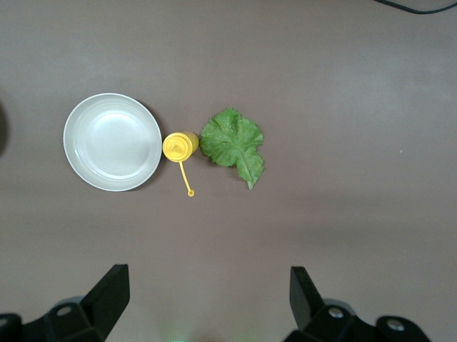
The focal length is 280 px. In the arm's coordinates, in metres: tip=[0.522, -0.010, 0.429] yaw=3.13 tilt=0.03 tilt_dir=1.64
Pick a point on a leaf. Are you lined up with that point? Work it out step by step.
Leaf: at (230, 139)
Where the gripper would land: (222, 169)
Error right in the picture ≈ 0.018 m
Error up in the picture ≈ 0.065 m
Picture right, in the arm's axes = (cos(yaw), sin(yaw)) = (cos(3.13), sin(3.13)) = (-1.000, 0.012)
Picture up, in the arm's axes = (-sin(yaw), cos(yaw)) = (-0.012, -1.000)
Move = error right * picture right + error up * picture up = 0.018 * (-1.000, 0.012) + 0.065 * (-0.012, -1.000) = (-0.019, -0.065) m
New position = tip + move = (0.522, -0.010) + (-0.019, -0.065) = (0.503, -0.075) m
Distance to move = sqrt((-0.019)^2 + (-0.065)^2) = 0.068 m
Lined up (within 0.02 m)? 0.068 >= 0.02, so no
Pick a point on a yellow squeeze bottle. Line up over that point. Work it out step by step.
Yellow squeeze bottle: at (181, 144)
Where the gripper would land: (222, 169)
Error right in the picture ≈ -0.060 m
Error up in the picture ≈ 0.063 m
Picture right, in the arm's axes = (cos(yaw), sin(yaw)) = (cos(3.13), sin(3.13)) = (-1.000, 0.012)
Picture up, in the arm's axes = (-sin(yaw), cos(yaw)) = (-0.012, -1.000)
Move = error right * picture right + error up * picture up = -0.060 * (-1.000, 0.012) + 0.063 * (-0.012, -1.000) = (0.059, -0.064) m
New position = tip + move = (0.522, -0.010) + (0.059, -0.064) = (0.581, -0.074) m
Distance to move = sqrt(0.059^2 + (-0.064)^2) = 0.087 m
Lined up already (within 0.02 m)? 0.087 >= 0.02, so no
